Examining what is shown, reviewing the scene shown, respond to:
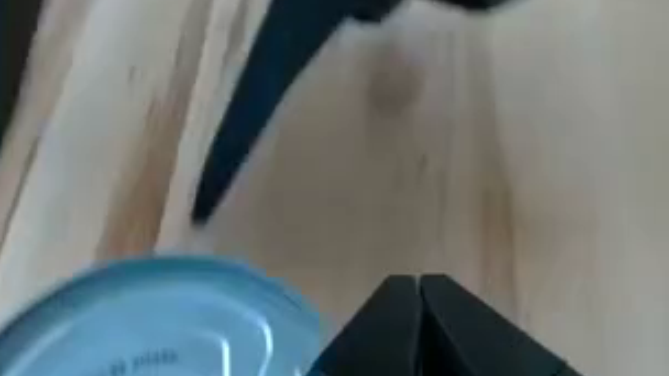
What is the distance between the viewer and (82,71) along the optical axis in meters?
0.241

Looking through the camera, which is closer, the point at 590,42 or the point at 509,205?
the point at 509,205

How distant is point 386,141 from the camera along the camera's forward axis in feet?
0.704

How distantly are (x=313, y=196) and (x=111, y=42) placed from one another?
98 millimetres

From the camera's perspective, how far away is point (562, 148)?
0.685 feet

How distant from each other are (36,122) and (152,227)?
0.197 feet

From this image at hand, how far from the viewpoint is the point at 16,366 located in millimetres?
140

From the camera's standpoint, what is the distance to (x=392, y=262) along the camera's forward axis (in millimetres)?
191

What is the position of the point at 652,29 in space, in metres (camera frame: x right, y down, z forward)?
(0.106, -0.053, 0.234)

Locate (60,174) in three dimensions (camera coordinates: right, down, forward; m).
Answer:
(-0.082, -0.004, 0.217)

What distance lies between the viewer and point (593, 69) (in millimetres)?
226

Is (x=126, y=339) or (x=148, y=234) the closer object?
(x=126, y=339)

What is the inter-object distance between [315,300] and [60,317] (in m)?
0.065

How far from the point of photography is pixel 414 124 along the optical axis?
0.714 ft

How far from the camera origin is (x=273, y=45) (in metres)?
0.171

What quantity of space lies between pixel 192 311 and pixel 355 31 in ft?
0.425

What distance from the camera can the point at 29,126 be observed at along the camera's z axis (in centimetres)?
22.8

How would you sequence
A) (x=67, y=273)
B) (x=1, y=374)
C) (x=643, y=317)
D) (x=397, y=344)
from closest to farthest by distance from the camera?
1. (x=397, y=344)
2. (x=1, y=374)
3. (x=643, y=317)
4. (x=67, y=273)

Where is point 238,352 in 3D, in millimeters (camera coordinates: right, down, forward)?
(-19, 33, 141)

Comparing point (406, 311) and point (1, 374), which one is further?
point (1, 374)

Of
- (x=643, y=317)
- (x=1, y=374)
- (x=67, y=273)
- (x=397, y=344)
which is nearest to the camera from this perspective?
(x=397, y=344)

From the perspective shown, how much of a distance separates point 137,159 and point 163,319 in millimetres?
85

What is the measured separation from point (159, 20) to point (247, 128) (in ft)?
0.322
